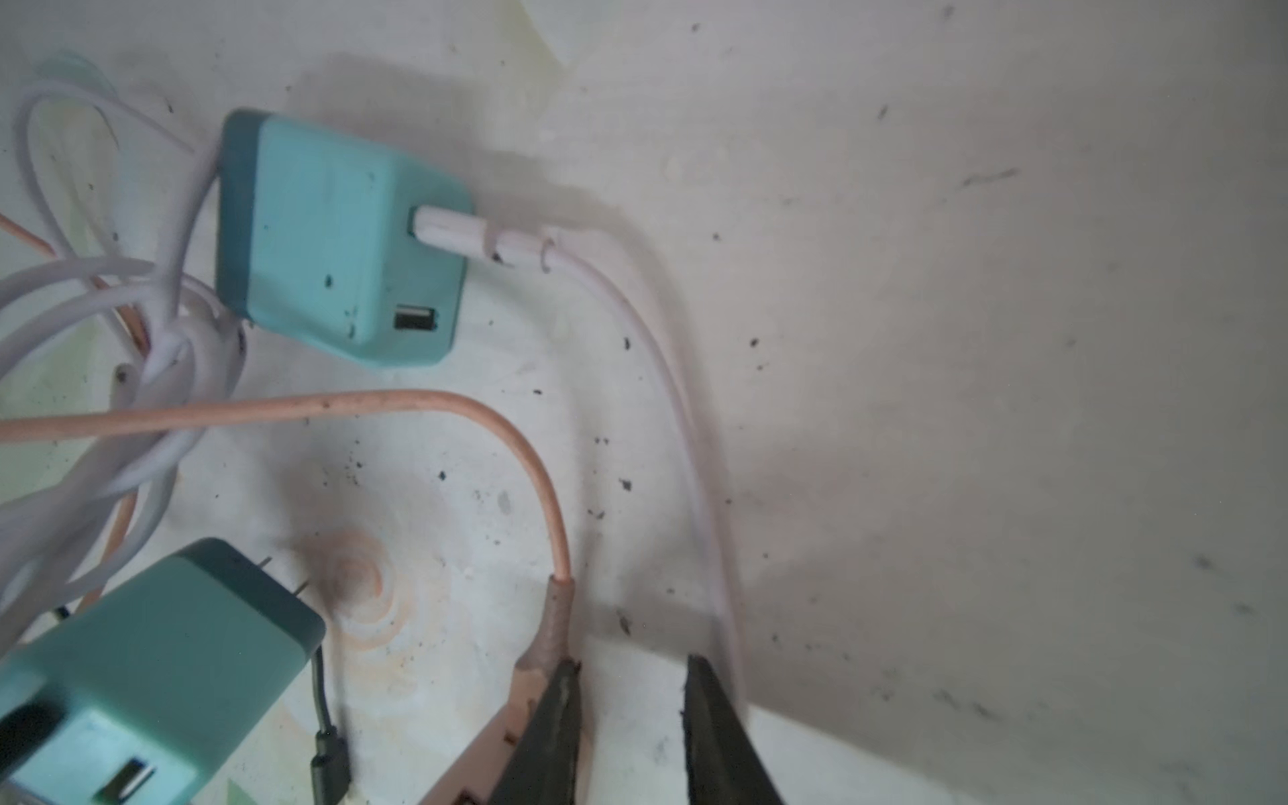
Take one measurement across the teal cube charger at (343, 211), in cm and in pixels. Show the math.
Real size ~ 3.9 cm
Opposite edges: (308, 342), (363, 140)
Size in pixels = sqrt((363 - 308)**2 + (342 - 140)**2) = 209 px
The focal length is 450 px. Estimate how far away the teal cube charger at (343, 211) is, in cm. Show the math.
Distance = focal length * real size / size in pixels = 450 * 3.9 / 209 = 8.4 cm
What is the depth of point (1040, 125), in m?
0.07
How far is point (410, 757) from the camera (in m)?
0.14
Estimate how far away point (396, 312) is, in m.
0.09
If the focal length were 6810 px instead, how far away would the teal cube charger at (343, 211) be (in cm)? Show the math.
Distance = focal length * real size / size in pixels = 6810 * 3.9 / 209 = 127.1 cm
